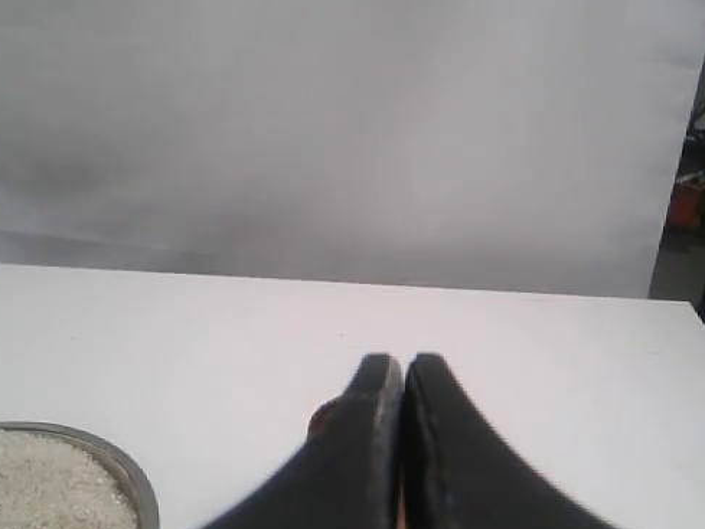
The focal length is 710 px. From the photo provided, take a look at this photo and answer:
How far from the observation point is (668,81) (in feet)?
2.262

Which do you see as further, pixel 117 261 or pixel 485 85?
pixel 117 261

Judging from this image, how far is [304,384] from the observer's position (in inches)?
22.84

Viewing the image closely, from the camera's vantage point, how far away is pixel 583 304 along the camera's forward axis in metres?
0.710

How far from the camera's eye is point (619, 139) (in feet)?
2.372

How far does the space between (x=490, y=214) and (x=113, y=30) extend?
44.2cm

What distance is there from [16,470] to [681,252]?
2452 millimetres

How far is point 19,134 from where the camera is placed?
0.818 metres

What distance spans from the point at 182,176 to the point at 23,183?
18.8 cm

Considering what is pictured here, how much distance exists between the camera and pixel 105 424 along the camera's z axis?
53.3 cm

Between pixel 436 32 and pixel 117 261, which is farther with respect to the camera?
pixel 117 261

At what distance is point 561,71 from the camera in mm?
697

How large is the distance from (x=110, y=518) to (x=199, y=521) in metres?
0.057

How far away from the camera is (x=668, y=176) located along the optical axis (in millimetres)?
738

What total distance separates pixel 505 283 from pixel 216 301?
0.327 meters

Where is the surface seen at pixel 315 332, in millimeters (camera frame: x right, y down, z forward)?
(-34, 62, 652)

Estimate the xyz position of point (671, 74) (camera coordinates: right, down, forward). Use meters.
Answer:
(0.315, -0.188, 0.686)

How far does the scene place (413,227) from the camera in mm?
797

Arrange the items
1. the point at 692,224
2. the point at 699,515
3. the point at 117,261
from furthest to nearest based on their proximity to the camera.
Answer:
1. the point at 692,224
2. the point at 117,261
3. the point at 699,515

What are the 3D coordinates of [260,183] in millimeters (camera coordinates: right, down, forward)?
(-104, -91, 806)

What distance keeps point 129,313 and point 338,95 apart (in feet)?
0.988

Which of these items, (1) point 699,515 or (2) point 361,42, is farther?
(2) point 361,42

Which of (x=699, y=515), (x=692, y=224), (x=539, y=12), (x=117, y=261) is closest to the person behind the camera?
(x=699, y=515)
